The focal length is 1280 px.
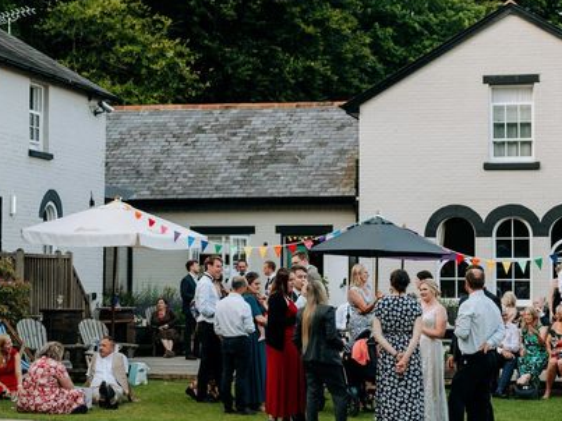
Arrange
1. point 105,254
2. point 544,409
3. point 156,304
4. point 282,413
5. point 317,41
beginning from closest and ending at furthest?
point 282,413 < point 544,409 < point 156,304 < point 105,254 < point 317,41

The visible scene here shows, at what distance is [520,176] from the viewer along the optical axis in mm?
27991

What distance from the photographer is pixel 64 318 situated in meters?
20.1

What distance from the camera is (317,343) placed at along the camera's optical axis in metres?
13.3

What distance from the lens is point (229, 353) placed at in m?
15.9

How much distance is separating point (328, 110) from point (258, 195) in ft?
12.2

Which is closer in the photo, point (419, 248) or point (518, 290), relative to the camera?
point (419, 248)

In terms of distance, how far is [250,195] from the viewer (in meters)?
30.4

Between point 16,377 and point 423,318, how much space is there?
655 cm

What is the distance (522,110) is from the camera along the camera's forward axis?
92.2 feet

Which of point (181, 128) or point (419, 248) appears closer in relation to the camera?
point (419, 248)

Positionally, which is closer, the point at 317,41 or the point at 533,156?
the point at 533,156

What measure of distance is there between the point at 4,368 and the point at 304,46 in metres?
24.0

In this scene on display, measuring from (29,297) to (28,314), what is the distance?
51 cm

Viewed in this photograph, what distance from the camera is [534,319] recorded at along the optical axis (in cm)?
1877

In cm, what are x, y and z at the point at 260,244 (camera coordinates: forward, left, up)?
(3052, 49, -81)

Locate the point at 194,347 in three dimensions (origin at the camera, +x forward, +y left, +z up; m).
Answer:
(24.17, 1.61, -2.57)

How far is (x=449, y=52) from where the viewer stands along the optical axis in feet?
93.2

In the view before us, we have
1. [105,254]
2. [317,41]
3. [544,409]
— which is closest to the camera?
[544,409]

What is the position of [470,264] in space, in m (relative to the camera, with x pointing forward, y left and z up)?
(27.41, -4.07, -1.15)

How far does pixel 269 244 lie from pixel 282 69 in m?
10.4

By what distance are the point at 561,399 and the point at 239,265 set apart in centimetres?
634

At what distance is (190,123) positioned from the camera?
3341 centimetres
